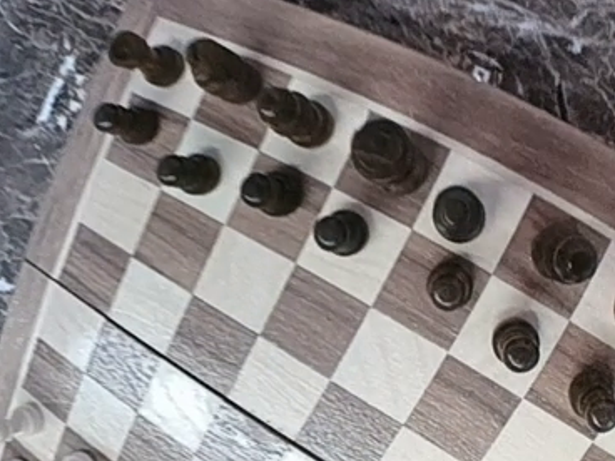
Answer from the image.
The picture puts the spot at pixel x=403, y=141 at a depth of 143 mm.
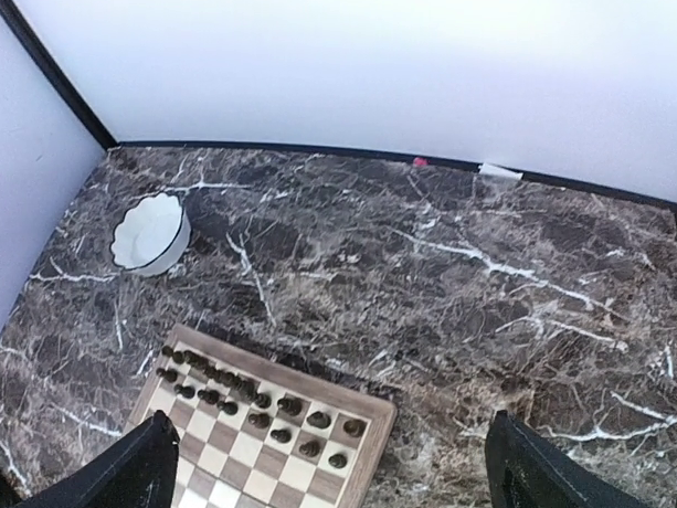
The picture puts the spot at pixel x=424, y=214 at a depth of 484 mm.
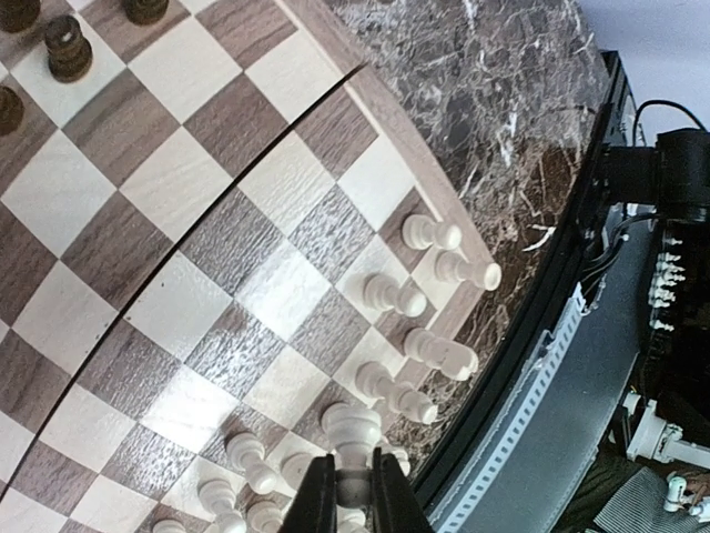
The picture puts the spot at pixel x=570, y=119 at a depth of 304 mm.
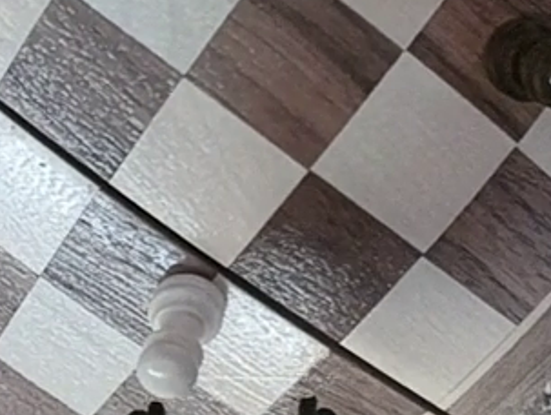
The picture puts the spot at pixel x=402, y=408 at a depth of 144 mm.
